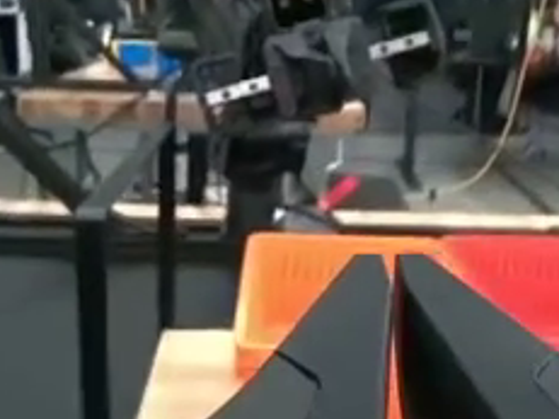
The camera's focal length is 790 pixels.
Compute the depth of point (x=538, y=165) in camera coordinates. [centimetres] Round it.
Point (x=538, y=165) sits about 477cm away.
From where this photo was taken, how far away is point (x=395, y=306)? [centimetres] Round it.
The depth is 9cm.
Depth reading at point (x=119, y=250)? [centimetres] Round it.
I'd say 80cm.
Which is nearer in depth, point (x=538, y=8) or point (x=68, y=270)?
Point (x=68, y=270) is the nearer one.
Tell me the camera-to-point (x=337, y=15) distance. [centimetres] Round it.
59cm, roughly.
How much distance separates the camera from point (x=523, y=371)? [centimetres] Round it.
7cm from the camera.
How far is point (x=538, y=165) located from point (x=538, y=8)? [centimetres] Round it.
Close to 96cm.
